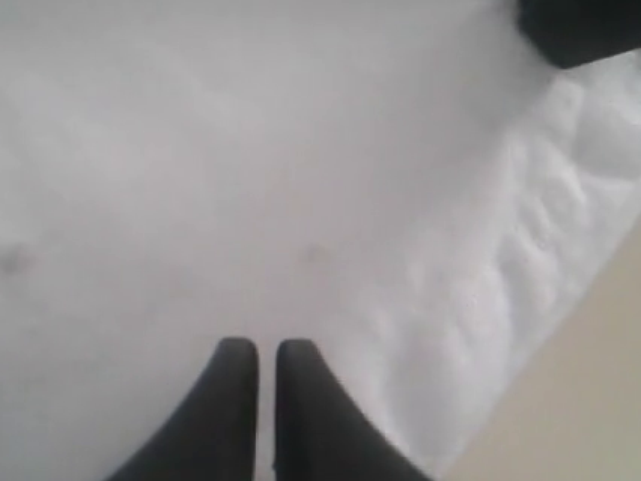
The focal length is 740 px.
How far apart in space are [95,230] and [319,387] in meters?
0.06

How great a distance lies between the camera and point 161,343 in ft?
0.46

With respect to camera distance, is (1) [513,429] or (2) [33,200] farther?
(1) [513,429]

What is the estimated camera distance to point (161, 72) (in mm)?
147

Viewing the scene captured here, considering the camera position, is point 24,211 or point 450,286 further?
point 450,286

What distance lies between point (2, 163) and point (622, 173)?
15.8cm

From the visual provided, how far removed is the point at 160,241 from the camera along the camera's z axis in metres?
0.14

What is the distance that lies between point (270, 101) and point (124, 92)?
3.1 centimetres

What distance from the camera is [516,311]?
18.3 centimetres

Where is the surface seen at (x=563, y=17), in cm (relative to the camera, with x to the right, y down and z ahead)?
(6.2, -5.7, 19.4)

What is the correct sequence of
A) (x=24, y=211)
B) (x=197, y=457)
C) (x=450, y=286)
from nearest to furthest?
1. (x=197, y=457)
2. (x=24, y=211)
3. (x=450, y=286)

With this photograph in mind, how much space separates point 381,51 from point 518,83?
0.138 feet

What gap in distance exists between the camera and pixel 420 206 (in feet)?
0.57

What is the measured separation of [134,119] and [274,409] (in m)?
0.07

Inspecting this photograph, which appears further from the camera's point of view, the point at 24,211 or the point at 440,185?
the point at 440,185

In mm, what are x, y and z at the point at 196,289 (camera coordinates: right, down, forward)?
(-24, 10, 144)

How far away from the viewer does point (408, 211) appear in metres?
0.17

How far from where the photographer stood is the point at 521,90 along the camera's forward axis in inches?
7.65

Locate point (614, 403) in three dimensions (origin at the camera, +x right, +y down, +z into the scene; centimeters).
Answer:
(7.5, 4.2, 19.5)

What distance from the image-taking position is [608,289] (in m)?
0.20

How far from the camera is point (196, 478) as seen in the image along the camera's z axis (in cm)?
7.2

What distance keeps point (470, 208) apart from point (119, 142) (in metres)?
0.09

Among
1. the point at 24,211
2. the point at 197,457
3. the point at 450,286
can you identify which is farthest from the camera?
the point at 450,286
